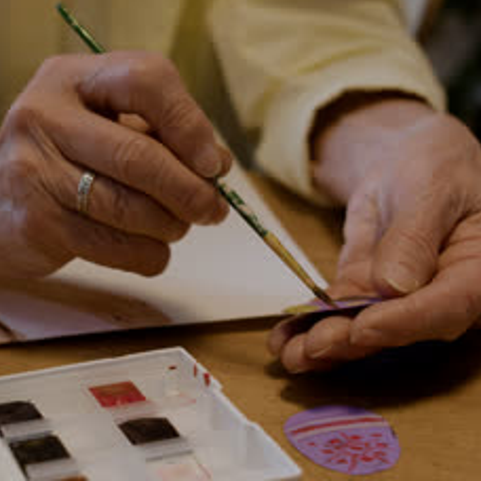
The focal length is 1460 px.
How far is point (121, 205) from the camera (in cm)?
59.3
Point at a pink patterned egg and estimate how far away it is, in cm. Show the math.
Pixel: (344, 439)
Endpoints: (285, 425), (399, 452)
Size in pixels = √((399 − 285)² + (452 − 425)²) = 117 px
True size ≈ 4.3 cm
Depth = focal length × true size / size in pixels = 1460 × 4.3 / 117 = 53.7 cm
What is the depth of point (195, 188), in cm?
58.3
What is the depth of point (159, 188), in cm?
58.3
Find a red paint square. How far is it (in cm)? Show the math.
Pixel: (117, 393)
Endpoints: (89, 391), (142, 393)
Size in pixels = √((142 − 89)² + (393 − 391)²) = 53 px
True size ≈ 1.9 cm
Depth = focal length × true size / size in pixels = 1460 × 1.9 / 53 = 52.3 cm
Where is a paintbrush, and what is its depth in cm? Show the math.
Pixel: (224, 190)
Endpoints: (58, 5), (330, 304)
Size in pixels = √((330 − 58)² + (304 − 5)²) = 404 px
True size ≈ 16.6 cm
Depth = focal length × true size / size in pixels = 1460 × 16.6 / 404 = 60.0 cm
